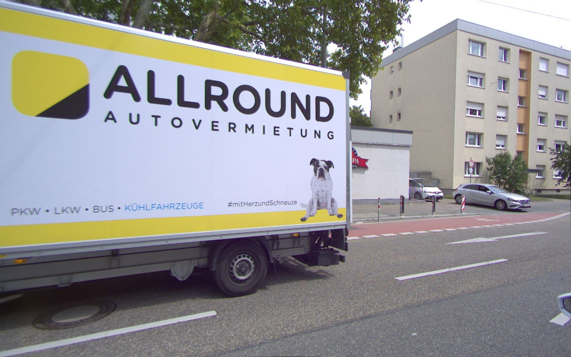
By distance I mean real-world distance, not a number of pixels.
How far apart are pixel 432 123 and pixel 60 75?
3142 centimetres

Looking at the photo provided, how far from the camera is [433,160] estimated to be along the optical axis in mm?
29007

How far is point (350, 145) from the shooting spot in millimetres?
4498

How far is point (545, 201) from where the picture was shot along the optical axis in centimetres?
2071

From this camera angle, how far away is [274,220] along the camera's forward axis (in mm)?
3916

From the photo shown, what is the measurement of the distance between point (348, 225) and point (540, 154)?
38254mm

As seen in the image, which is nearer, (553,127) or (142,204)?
(142,204)

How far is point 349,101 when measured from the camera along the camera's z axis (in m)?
4.51

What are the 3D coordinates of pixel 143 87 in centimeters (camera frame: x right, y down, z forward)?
(-157, -97, 320)

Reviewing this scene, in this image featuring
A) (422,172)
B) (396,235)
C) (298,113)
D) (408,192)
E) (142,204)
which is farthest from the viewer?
(422,172)

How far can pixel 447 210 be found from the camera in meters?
14.8

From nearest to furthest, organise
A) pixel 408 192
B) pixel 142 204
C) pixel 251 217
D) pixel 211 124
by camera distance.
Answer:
1. pixel 142 204
2. pixel 211 124
3. pixel 251 217
4. pixel 408 192

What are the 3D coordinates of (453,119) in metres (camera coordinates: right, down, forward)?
(15.32, -5.43, 27.11)

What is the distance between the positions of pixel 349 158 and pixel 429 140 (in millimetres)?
28569

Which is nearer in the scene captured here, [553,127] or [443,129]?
[443,129]

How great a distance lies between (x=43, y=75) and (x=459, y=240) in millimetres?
8593

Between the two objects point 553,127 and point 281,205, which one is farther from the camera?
point 553,127

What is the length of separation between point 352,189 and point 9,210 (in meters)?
4.07

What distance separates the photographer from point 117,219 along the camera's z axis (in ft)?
10.1

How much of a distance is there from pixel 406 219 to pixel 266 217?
917 cm

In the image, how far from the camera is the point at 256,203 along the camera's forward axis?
3.80 metres

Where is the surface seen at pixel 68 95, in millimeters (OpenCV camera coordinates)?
(-2163, -803, 2890)

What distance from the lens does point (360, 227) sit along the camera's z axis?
4963 millimetres
